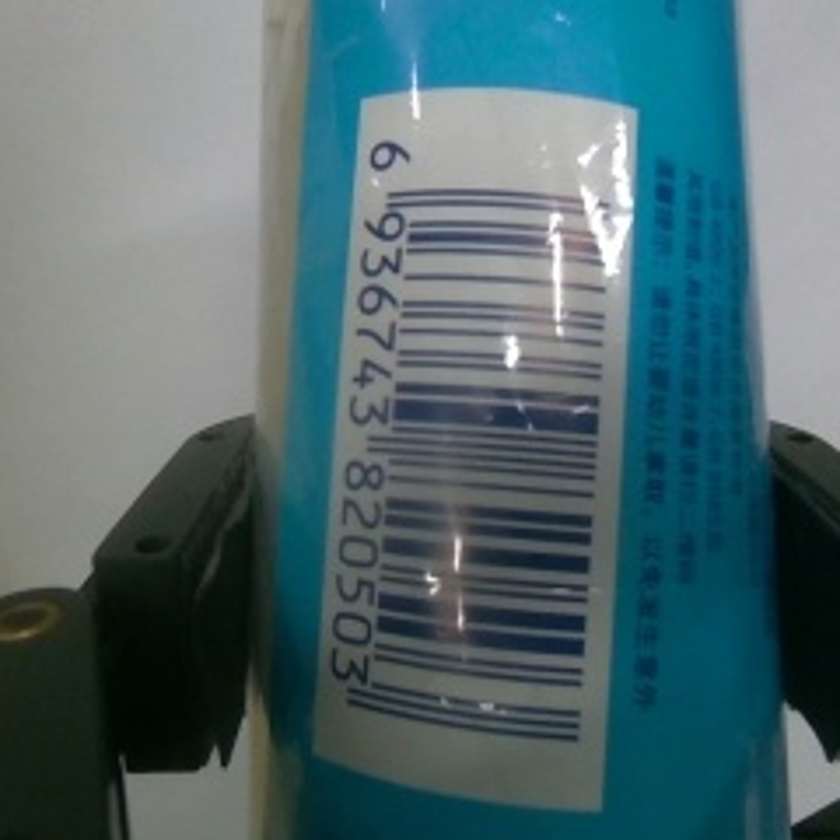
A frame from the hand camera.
What's the physical length of the white barcode label at (467, 589)?
Answer: 0.062m
camera to the white barcode label at (467, 589) distance pls
Answer: 0.066m
Hey, how wide's the white barcode label at (467, 589)?
Answer: 0.026m
